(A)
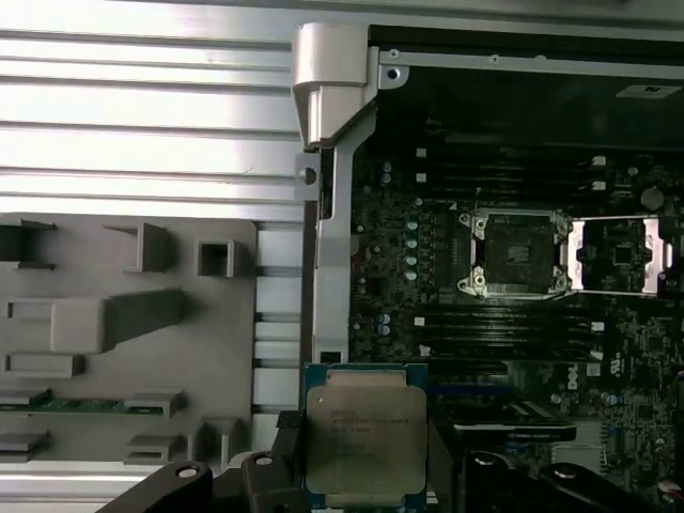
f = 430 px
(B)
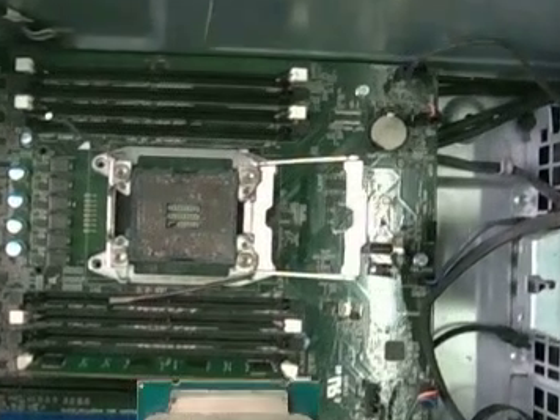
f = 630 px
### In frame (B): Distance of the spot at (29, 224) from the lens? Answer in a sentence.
The spot at (29, 224) has a depth from the camera of 32.9 cm.

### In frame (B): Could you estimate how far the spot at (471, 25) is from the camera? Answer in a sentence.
The distance from the camera to the spot at (471, 25) is 30.9 cm.

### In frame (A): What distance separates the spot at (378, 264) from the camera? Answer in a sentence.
The spot at (378, 264) lies at roughly 35.2 cm from the camera.

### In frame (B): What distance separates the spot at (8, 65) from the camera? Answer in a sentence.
The depth at the spot at (8, 65) is 32.9 cm.

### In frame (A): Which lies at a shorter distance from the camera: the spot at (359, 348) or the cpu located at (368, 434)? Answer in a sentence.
Of the spot at (359, 348) and the cpu located at (368, 434), nearest the camera position is the cpu located at (368, 434).

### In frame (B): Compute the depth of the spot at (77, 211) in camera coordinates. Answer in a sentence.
The camera is separated from the spot at (77, 211) by 33.5 cm.

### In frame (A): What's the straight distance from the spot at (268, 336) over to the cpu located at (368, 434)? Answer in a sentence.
The distance from the spot at (268, 336) to the cpu located at (368, 434) is 23.1 cm.

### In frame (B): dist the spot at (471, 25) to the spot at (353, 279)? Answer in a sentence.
The 3D distance between the spot at (471, 25) and the spot at (353, 279) comes to 14.0 cm.

